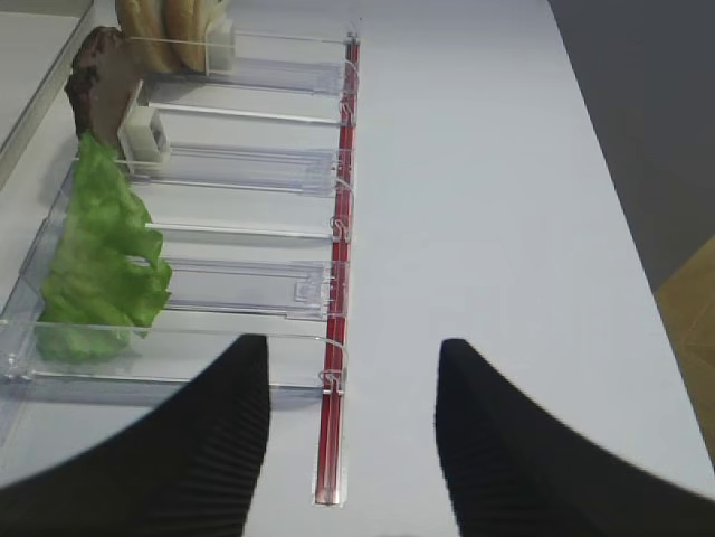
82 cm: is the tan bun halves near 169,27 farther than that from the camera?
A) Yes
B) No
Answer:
B
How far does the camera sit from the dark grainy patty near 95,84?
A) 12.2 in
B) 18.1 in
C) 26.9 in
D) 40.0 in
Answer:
A
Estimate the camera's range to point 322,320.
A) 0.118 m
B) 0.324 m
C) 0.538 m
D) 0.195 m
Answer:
B
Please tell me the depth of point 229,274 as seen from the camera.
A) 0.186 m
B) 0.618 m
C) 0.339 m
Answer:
C
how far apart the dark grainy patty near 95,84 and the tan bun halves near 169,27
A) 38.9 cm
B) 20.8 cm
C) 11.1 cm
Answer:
C
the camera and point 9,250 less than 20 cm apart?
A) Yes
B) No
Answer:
B
